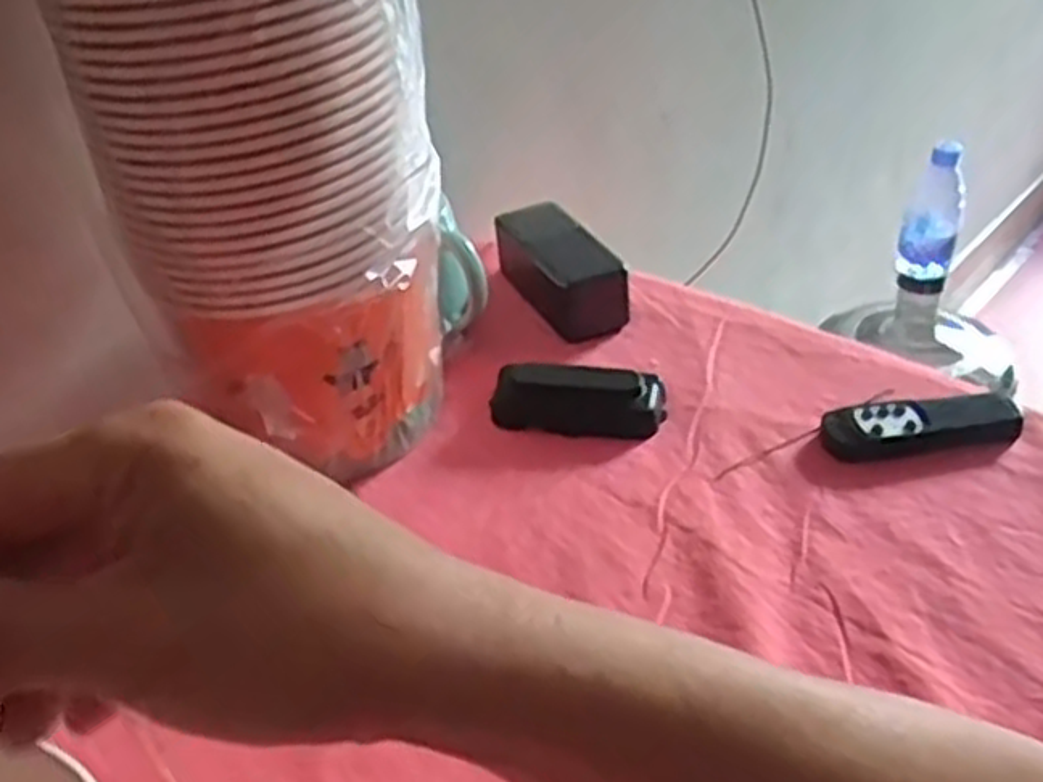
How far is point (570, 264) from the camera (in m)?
0.736
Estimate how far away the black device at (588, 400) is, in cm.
64.2
